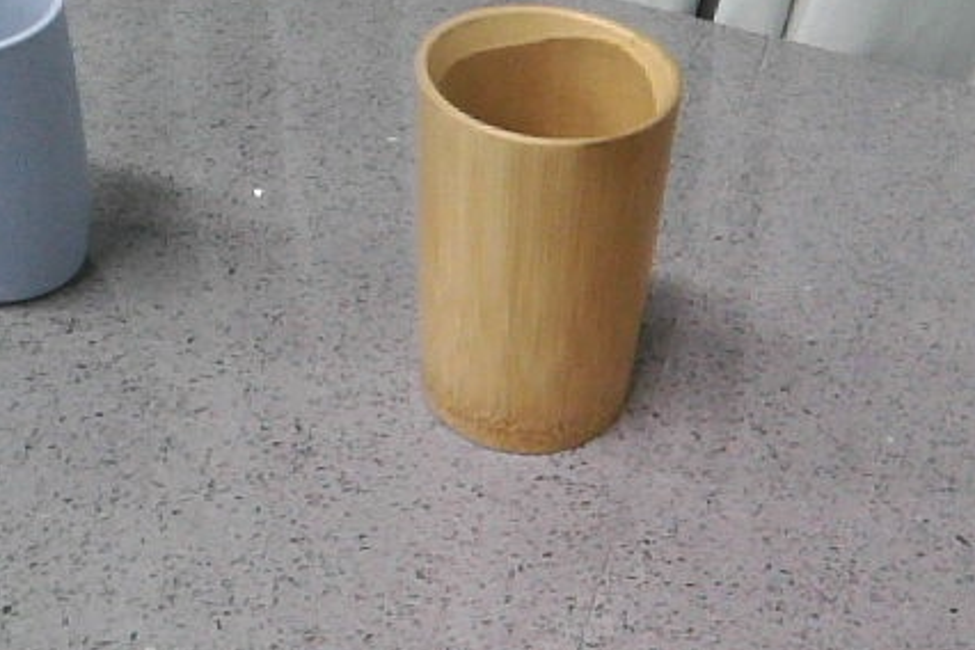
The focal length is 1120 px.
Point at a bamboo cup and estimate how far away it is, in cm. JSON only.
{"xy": [548, 104], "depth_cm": 38.5}
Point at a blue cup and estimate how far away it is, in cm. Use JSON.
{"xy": [3, 156], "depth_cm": 36.9}
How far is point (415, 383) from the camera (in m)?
0.423
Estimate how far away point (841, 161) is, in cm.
57.5
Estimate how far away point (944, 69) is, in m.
0.678
